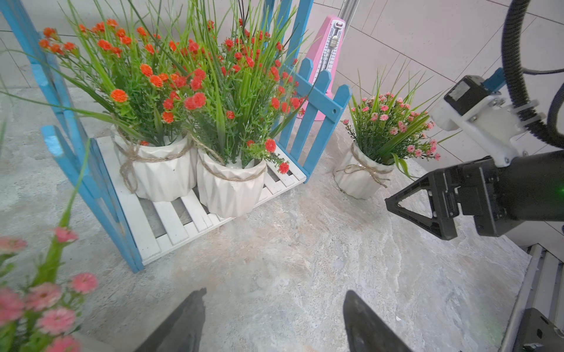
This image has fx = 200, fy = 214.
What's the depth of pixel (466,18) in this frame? Estimated at 43.3 cm.
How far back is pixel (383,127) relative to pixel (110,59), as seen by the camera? About 17.3 cm.
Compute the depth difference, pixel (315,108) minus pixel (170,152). It's 9.0 cm deeper.
